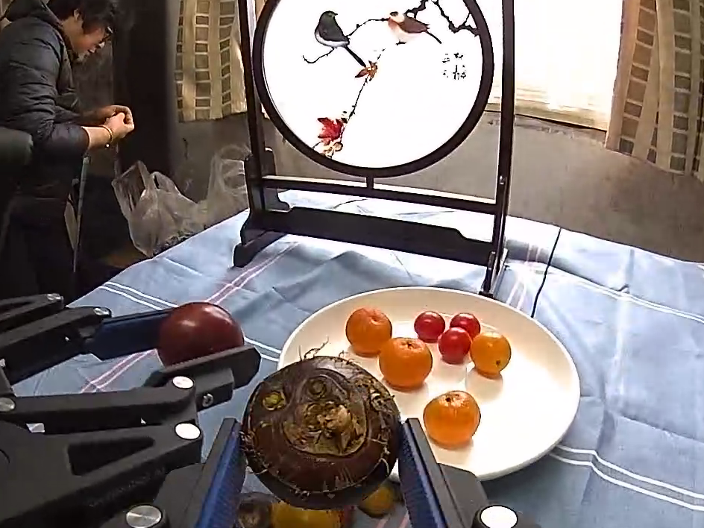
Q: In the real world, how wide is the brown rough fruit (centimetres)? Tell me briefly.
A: Around 3.9 cm across.
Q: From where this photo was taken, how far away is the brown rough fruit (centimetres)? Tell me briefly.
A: Looks like 10.6 cm.
